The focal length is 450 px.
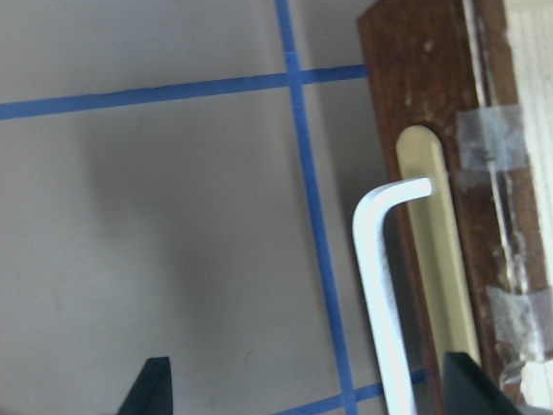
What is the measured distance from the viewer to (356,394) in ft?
1.125

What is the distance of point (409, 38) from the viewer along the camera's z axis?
0.570ft

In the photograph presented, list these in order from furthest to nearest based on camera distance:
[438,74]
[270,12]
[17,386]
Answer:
1. [270,12]
2. [17,386]
3. [438,74]

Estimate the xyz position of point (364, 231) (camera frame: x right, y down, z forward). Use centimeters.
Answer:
(3.5, 1.0, 17.7)

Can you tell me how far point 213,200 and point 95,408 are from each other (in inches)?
6.21

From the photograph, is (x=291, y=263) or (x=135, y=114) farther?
(x=291, y=263)

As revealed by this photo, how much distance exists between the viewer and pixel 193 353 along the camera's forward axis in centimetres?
30.8

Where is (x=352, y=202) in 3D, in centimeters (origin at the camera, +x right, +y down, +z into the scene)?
(5.7, -0.4, 33.7)

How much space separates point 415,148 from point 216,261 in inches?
6.83

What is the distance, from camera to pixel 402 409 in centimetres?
18.5

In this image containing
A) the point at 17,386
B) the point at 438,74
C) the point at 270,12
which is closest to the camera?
the point at 438,74

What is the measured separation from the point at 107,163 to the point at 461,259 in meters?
0.221

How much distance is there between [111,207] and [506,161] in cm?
23.4

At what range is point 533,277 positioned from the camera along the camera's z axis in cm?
14.8

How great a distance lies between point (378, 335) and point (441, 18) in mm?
121

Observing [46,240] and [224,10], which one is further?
[224,10]

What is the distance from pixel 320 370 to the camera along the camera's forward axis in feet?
1.097

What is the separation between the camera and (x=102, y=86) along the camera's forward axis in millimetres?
286

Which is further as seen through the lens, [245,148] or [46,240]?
[245,148]

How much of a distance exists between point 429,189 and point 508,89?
0.047 m

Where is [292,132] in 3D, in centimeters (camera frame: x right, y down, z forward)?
(1.2, -5.4, 32.3)

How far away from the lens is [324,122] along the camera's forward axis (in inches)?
12.97

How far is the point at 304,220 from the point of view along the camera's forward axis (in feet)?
1.073
